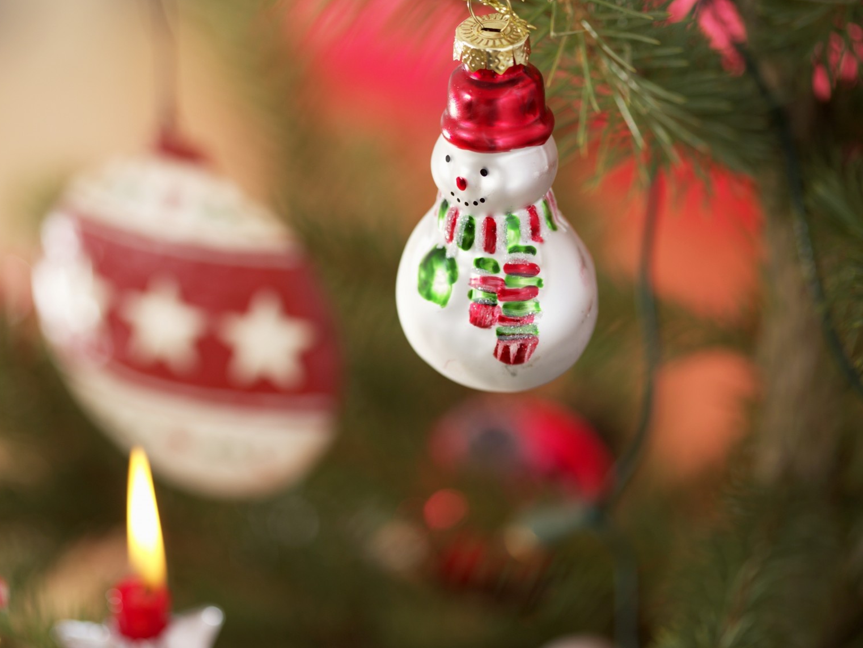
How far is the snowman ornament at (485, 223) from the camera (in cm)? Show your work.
Edges: (456, 27), (552, 379)
Actual span ~ 8.1 cm
Span in the image = sqrt((552 - 456)**2 + (379 - 27)**2) = 365 px
Focal length ~ 2350 px
Distance from the camera = focal length * actual span / span in the image = 2350 * 8.1 / 365 = 52.2 cm
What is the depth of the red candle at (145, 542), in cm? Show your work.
Edges: (140, 448), (139, 640)
Actual span ~ 4.7 cm
Span in the image = sqrt((140 - 139)**2 + (640 - 448)**2) = 192 px
Distance from the camera = focal length * actual span / span in the image = 2350 * 4.7 / 192 = 57.5 cm
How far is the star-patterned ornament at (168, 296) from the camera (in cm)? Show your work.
Edges: (181, 150), (181, 486)
Actual span ~ 9.9 cm
Span in the image = 486 - 150 = 336 px
Distance from the camera = focal length * actual span / span in the image = 2350 * 9.9 / 336 = 69.2 cm
